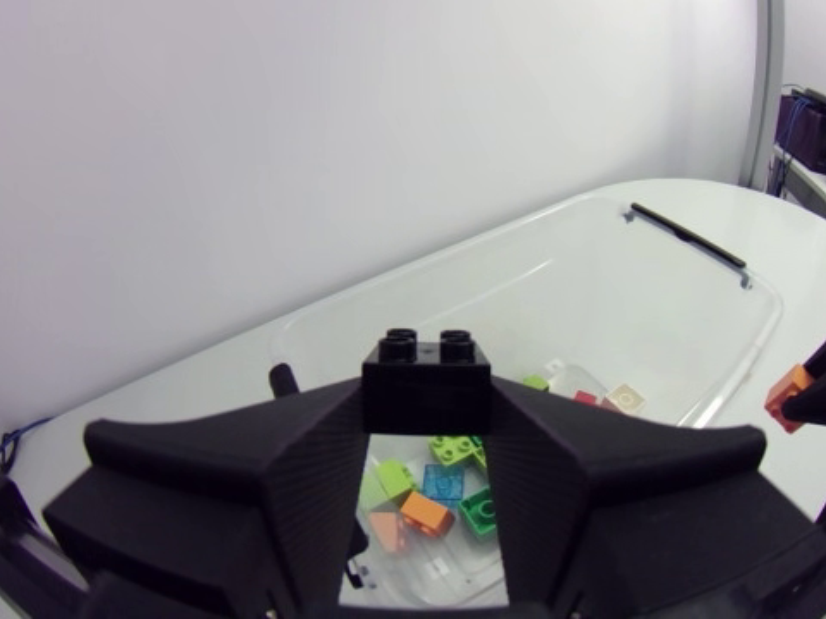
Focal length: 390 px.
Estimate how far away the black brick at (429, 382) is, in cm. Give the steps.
Real span ≈ 3.3 cm
Opposite edges: (362, 382), (491, 382)
Span in pixels = 491 - 362 = 129 px
Distance = focal length × real span / span in pixels = 390 × 3.3 / 129 = 10.0 cm
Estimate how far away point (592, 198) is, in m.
0.296
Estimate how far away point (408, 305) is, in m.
0.250
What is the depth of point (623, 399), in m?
0.312
